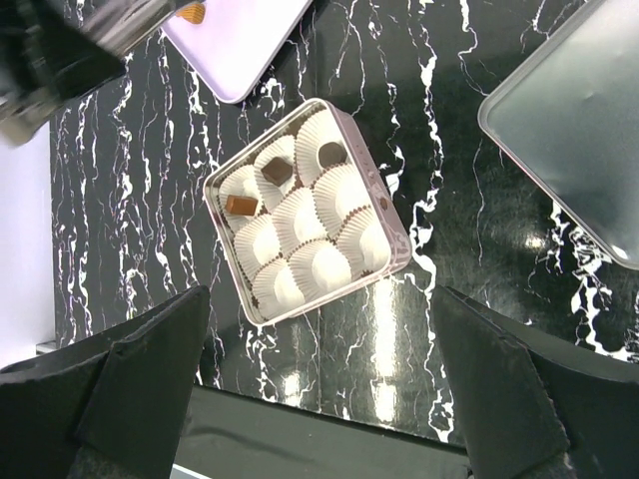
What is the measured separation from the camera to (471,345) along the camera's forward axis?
0.110 m

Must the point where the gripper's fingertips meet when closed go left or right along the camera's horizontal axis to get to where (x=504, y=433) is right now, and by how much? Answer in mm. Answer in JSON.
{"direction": "right", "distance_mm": 44}

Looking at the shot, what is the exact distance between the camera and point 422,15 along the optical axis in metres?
0.377

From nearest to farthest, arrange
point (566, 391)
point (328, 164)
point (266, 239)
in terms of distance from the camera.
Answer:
1. point (566, 391)
2. point (328, 164)
3. point (266, 239)

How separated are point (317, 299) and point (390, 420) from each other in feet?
0.495

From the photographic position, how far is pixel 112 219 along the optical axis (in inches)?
25.08

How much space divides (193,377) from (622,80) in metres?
0.365

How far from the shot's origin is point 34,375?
67 millimetres

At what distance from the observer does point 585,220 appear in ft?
1.027

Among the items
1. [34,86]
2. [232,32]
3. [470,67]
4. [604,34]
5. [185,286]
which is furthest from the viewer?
[185,286]

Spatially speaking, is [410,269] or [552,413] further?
[410,269]

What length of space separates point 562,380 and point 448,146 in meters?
0.329

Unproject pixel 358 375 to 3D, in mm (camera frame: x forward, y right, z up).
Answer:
(419, 38, -141)

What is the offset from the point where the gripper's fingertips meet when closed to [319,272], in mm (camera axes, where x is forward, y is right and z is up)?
(280, -2, -12)

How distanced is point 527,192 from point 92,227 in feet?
2.172

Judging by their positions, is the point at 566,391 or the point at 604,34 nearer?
the point at 566,391

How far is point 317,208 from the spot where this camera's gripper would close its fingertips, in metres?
0.255

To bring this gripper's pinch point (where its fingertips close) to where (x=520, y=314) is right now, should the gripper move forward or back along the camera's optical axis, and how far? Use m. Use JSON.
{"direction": "forward", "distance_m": 0.190}

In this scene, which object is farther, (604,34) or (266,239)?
(266,239)

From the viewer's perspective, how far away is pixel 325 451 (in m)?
0.438

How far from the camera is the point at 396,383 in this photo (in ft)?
1.305

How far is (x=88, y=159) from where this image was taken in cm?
66.9

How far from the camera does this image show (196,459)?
544 mm

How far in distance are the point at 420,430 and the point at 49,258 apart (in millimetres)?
762

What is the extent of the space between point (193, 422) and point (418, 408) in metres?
0.332

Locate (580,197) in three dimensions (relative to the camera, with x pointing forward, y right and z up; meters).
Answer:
(0.314, 0.209, 0.038)

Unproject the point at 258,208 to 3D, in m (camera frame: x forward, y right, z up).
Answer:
(0.471, -0.079, 0.043)
